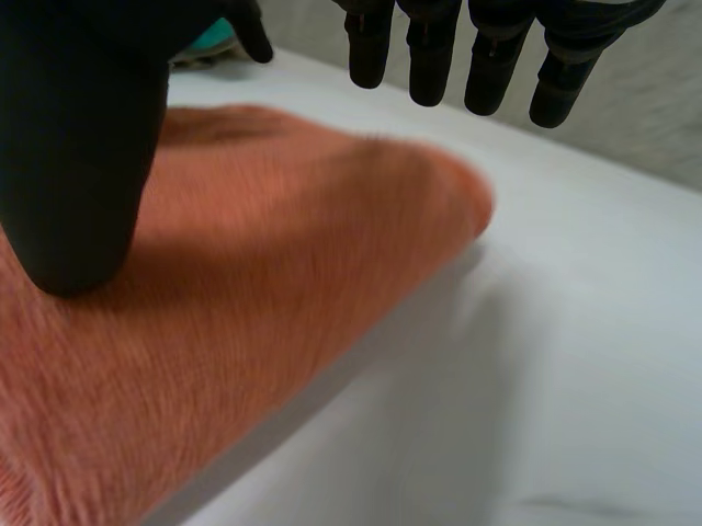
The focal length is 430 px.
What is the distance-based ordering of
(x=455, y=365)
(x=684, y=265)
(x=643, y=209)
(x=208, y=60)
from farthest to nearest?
1. (x=208, y=60)
2. (x=643, y=209)
3. (x=684, y=265)
4. (x=455, y=365)

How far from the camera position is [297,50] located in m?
0.796

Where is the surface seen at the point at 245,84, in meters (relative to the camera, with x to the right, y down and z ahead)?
(-0.122, -0.209, 0.516)

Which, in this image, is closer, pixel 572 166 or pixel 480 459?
pixel 480 459

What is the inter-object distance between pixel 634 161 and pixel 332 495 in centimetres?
56.3

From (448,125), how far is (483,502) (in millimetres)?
475

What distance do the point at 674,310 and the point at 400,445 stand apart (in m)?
0.202

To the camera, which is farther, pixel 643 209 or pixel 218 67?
pixel 218 67

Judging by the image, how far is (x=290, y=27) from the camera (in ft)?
2.596

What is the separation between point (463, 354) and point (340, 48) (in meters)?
0.686

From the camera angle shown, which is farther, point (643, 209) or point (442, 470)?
point (643, 209)

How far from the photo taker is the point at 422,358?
17.9cm

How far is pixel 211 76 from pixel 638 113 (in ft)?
1.673

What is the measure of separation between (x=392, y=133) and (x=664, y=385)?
0.331 m

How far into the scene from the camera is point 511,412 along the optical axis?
0.534ft

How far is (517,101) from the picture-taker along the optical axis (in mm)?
585

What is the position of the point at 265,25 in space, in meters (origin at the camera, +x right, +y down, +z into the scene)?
(-0.156, -0.450, 0.826)

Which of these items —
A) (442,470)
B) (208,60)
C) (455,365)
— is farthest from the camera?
(208,60)

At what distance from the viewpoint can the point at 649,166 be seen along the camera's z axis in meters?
0.513

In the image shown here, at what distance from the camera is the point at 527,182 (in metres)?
0.395

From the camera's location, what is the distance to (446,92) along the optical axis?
64.0cm

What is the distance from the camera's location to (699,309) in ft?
0.831

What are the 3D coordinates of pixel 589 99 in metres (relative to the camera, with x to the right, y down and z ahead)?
(0.300, -0.198, 0.530)
